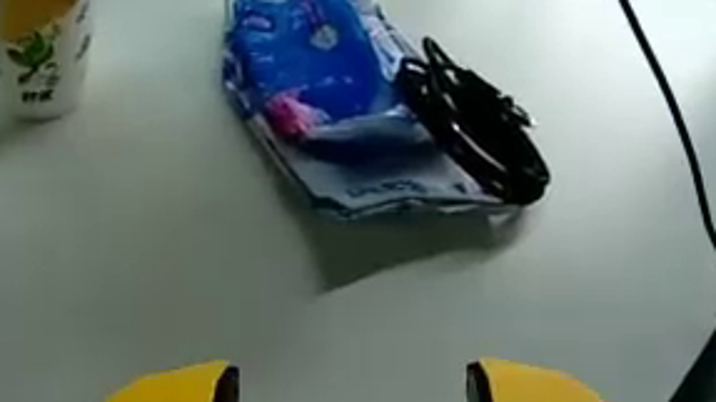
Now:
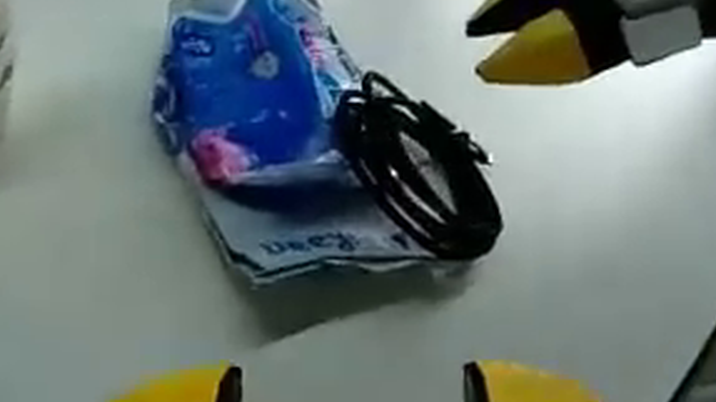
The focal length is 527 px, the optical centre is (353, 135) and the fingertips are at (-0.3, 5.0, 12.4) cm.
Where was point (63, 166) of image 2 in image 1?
[138, 131]
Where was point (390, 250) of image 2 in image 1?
[456, 195]
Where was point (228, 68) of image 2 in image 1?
[289, 41]
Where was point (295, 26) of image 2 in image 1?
[350, 1]
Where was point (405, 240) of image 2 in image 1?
[467, 188]
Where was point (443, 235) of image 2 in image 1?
[503, 180]
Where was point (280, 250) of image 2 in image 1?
[360, 193]
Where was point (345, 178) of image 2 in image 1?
[412, 131]
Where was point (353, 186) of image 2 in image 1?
[419, 139]
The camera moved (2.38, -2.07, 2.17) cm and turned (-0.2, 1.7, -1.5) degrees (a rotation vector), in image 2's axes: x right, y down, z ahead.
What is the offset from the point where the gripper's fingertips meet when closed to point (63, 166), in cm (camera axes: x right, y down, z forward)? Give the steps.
Match in image 1: (138, 131)
Lens distortion: too large to triangulate
Depth by eye ≈ 22.0 cm
Right of the camera ≈ -13.6 cm
Down from the camera ≈ 1.4 cm
Offset = (right, down, depth) - fingertips = (-13.6, 1.4, 22.0) - (-0.3, 5.0, 12.4) = (-13.3, -3.6, 9.6) cm
Between the fingers? no
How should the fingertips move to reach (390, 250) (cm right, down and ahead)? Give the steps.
Match in image 1: (456, 195)
Lens distortion: small
With the camera's turn undone = (456, 195) rotated by (0.2, -1.7, 1.5) degrees = (438, 195)
Parallax in y = 195 - 250 = -55 px
Pixels from centre = 195 - 135 = 60 px
Depth = (focal length · move down - pixels from centre · move ahead) / parallax = (527 · (-2.07) - 60 · 2.17) / (-55) = (-1090.89 - 130.2) / (-55) = -1221.09 / (-55) = 22.2 cm
Right of the camera ≈ 1.6 cm
Down from the camera ≈ 5.0 cm
Offset = (right, down, depth) - fingertips = (1.6, 5.0, 22.2) - (-0.3, 5.0, 12.4) = (1.9, 0.0, 9.8) cm
Between the fingers? no
